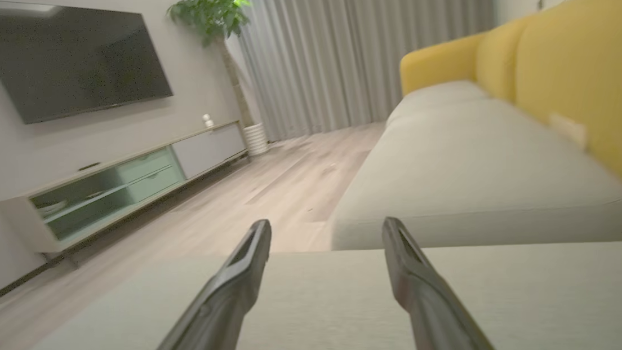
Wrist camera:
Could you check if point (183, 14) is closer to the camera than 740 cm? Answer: Yes.
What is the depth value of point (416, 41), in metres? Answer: Approx. 3.226 m.
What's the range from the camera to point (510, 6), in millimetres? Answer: Approx. 2306 mm.
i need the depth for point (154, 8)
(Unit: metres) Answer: Approx. 2.772 m.
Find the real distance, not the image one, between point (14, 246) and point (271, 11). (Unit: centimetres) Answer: Approx. 346.0 cm.
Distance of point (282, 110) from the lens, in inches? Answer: Approx. 161.6 in.
